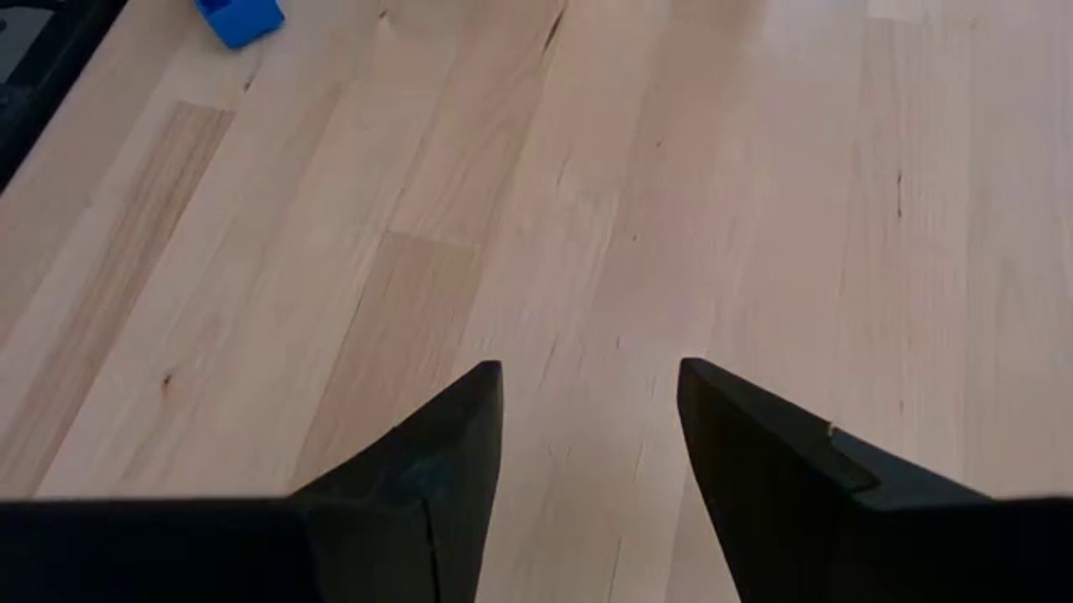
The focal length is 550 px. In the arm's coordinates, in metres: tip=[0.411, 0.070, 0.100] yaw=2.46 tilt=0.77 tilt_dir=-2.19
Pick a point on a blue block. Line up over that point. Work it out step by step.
Blue block: at (243, 25)
Spot straight below the gripper: (581, 464)
Offset right in the picture ~ -0.157 m
Offset up in the picture ~ 0.200 m
Picture right, in the arm's axes = (cos(yaw), sin(yaw)) = (cos(2.46), sin(2.46)) = (-0.777, 0.630)
Picture up, in the arm's axes = (-sin(yaw), cos(yaw)) = (-0.630, -0.777)
Move = offset right * picture right + offset up * picture up = -0.157 * (-0.777, 0.630) + 0.200 * (-0.630, -0.777) = (-0.004, -0.254) m
New position = tip + move = (0.411, 0.070) + (-0.004, -0.254) = (0.407, -0.184) m
Distance to move = sqrt((-0.004)**2 + (-0.254)**2) = 0.254 m
Lined up before moving (within 0.02 m)? 0.254 >= 0.02, so no
